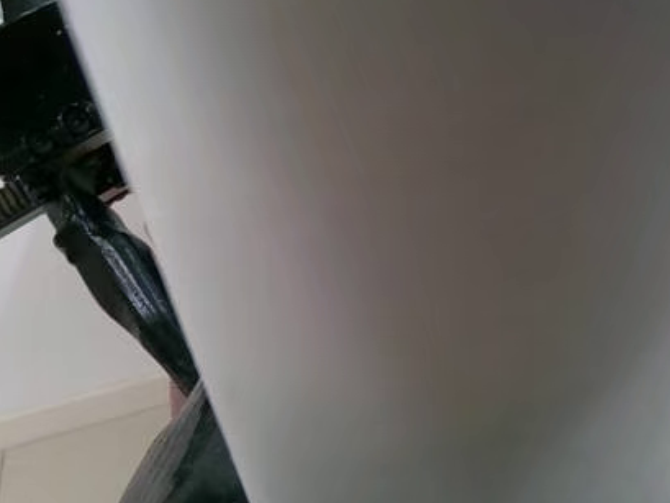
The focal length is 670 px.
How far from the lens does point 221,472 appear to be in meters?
0.066

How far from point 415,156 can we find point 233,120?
0.045 feet

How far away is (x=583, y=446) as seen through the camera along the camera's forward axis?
59 mm

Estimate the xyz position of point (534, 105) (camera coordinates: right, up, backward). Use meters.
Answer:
(0.014, 0.010, -0.045)

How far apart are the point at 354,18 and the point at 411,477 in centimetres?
4.1

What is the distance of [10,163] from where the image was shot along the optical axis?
0.480 feet

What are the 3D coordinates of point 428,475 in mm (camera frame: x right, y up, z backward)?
(9, -21, -61)

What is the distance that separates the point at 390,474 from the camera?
0.061m

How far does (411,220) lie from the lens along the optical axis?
0.049m

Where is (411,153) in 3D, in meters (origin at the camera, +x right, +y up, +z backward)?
(0.006, 0.007, -0.047)

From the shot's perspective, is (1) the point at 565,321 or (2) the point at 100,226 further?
(2) the point at 100,226

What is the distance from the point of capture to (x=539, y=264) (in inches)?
1.96

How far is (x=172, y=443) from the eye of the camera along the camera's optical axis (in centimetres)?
7.0

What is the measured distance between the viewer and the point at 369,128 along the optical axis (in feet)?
0.154

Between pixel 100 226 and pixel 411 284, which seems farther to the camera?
pixel 100 226

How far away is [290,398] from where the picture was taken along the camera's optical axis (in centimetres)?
6.0

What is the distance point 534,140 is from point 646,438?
0.032m

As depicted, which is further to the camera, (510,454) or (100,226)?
(100,226)

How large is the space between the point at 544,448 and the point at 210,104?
41 millimetres

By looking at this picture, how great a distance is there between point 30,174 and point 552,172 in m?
0.131

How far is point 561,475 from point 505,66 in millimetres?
39
